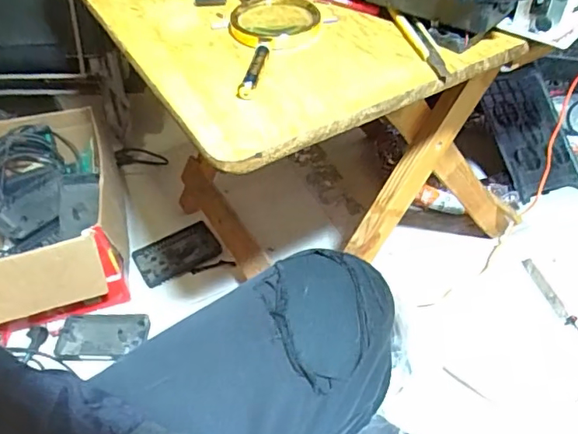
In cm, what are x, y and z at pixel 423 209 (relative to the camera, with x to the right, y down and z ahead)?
(27.7, -1.5, 107.6)

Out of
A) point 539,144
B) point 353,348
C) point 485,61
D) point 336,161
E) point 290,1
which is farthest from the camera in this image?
point 336,161

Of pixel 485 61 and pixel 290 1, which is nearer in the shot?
pixel 485 61

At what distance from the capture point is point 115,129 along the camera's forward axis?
119.5 centimetres

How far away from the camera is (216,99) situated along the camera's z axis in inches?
18.06

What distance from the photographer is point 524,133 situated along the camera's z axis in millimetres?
1043

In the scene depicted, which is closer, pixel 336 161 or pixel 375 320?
pixel 375 320

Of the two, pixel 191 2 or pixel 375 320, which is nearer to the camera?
pixel 375 320

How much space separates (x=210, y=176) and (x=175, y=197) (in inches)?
9.47

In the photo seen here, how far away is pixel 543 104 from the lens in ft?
3.655

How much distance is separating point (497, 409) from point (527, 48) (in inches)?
21.98

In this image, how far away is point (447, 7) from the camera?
0.472m

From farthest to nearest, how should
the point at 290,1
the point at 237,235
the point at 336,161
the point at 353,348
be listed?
1. the point at 336,161
2. the point at 237,235
3. the point at 290,1
4. the point at 353,348

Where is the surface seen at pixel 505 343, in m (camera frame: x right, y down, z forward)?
(0.358, 0.209, 0.863)

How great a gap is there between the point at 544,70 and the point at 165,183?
90.9 centimetres

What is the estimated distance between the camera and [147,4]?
0.600 meters

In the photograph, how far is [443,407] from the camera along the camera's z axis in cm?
81.3

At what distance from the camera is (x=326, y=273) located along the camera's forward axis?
1.395 ft

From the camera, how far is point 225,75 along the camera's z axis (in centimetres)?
47.6

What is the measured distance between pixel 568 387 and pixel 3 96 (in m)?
1.303

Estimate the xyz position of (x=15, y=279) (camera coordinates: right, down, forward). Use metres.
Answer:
(-0.430, 0.098, 0.836)

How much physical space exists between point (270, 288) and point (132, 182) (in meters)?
0.904

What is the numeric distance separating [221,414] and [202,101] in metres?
0.257
